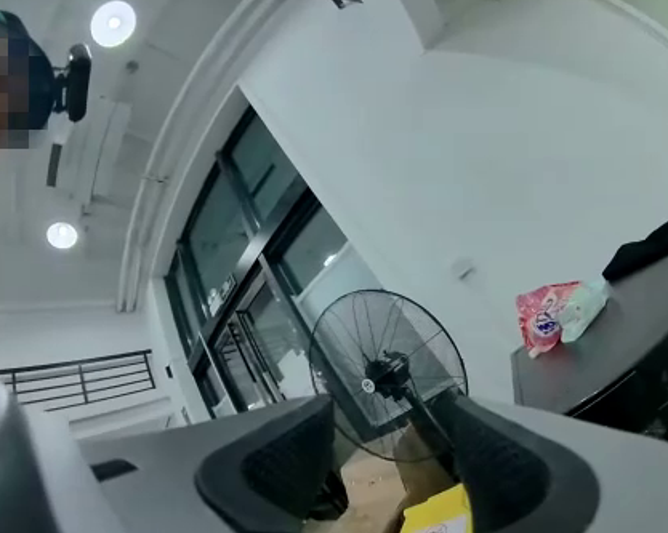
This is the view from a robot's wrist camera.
quick check: pixel (497, 311) or pixel (180, 325) closer to cam? Pixel (497, 311).
Relative to pixel (361, 149), how far back does pixel (236, 352) sit? 4.1 feet.
Where along the depth axis is pixel (407, 484), counting from the camera? 3.1 feet.
What is the depth value of pixel (513, 274)? 3.0 feet.
Kindly provide the distance between pixel (180, 325) and pixel (513, 274). 14.6 feet.
